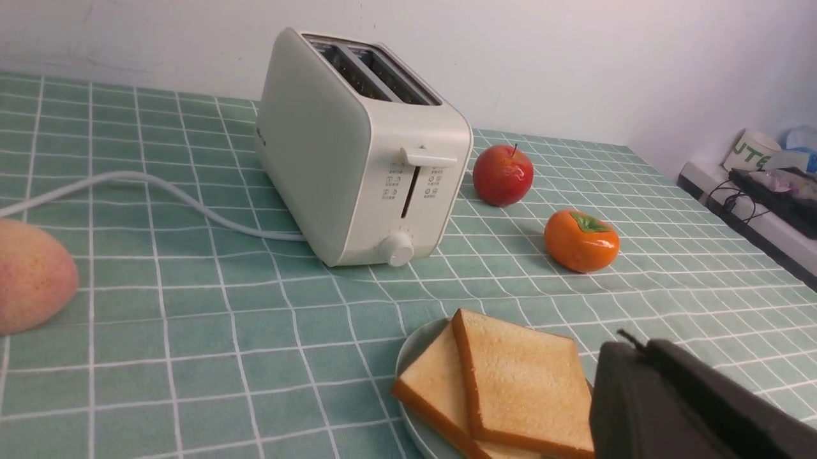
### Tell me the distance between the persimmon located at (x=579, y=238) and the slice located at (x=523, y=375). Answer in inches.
9.9 in.

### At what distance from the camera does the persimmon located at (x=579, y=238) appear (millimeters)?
642 mm.

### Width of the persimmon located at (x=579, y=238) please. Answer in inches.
3.3 in.

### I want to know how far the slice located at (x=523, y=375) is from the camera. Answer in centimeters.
43.7 cm.

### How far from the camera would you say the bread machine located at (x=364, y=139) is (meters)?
0.454 m.

